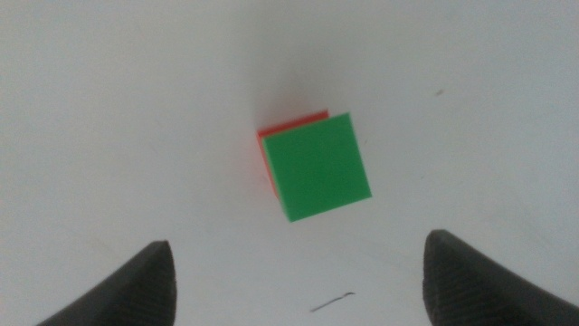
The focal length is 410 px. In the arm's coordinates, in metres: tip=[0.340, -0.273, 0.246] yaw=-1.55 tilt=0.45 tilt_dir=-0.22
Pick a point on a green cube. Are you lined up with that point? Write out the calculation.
Green cube: pixel (317, 167)
Where the gripper would land: (269, 216)
Offset right in the image ≈ 0.023 m
Offset up in the image ≈ 0.033 m
Image right, in the arm's axes = (cos(yaw), sin(yaw)) = (cos(-1.55), sin(-1.55)) = (0.021, -1.000)
Image up, in the arm's axes = (-sin(yaw), cos(yaw)) = (1.000, 0.021)
Move = offset right * image right + offset up * image up = 0.023 * (0.021, -1.000) + 0.033 * (1.000, 0.021) = (0.033, -0.022) m
Goal = tip + move = (0.340, -0.273) + (0.033, -0.022) = (0.373, -0.295) m
Distance to move = sqrt(0.033^2 + (-0.022)^2) = 0.040 m
Lined up (within 0.02 m)? 0.040 >= 0.02, so no
